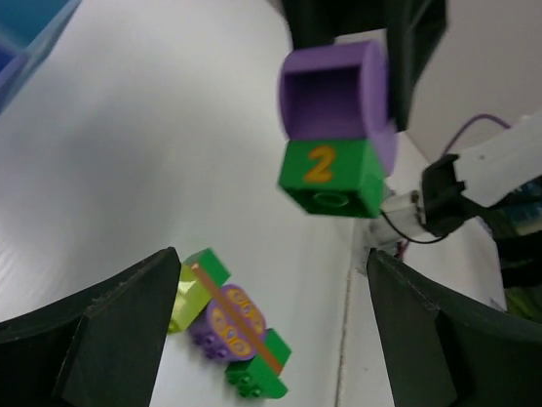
Q: In three-dimensional space, how far apart are the spot at x=460, y=20 and the green brick located at x=329, y=178? (Unit: m) A rough figure will do.
A: Best guess: 0.63 m.
Q: the depth at the spot at x=77, y=364? (Unit: m) A rough figure will do.
A: 0.08 m, roughly.
Q: I'm trying to tell which is farther from the camera, the green brick located at x=329, y=178 or the spot at x=422, y=55.
A: Probably the spot at x=422, y=55.
Q: What's the distance from my viewpoint to the spot at x=21, y=0? (Unit: m) A rough figure will do.
A: It's about 0.28 m away.
Q: How far away does the spot at x=454, y=225 sit from the point where this was shot? (Unit: m) A rough figure will do.
A: That's 0.49 m.
Q: At what distance from the camera does the spot at x=105, y=316 appear? (Unit: m) A rough figure will do.
A: 0.09 m.
Q: The spot at x=243, y=278 — depth? (Unit: m) A rough figure will do.
A: It's 0.38 m away.
Q: What's the camera depth reading for the spot at x=460, y=20? (Unit: m) A rough figure will do.
A: It's 0.61 m away.
